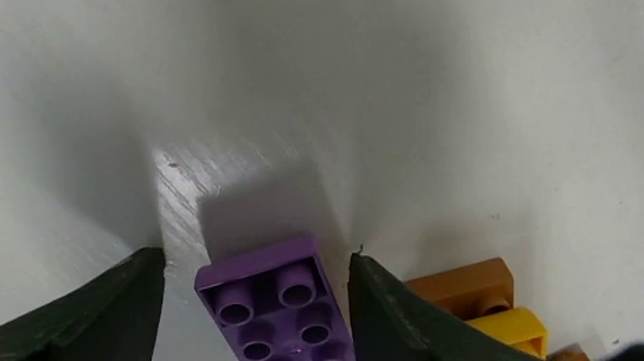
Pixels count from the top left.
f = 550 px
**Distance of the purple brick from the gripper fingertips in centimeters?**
Approximately 1.5cm

